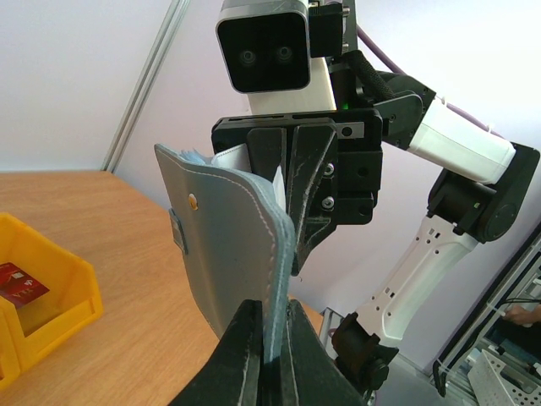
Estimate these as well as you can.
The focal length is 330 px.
the point at (53,156) z-depth:
78.5 centimetres
the red card near (19,283) camera range:
40.2 centimetres
the point at (461,222) ↔ the card holder near (229,245) distance:
41.0 centimetres
additional distance the point at (297,160) beyond the card holder near (229,245):
5.1 centimetres
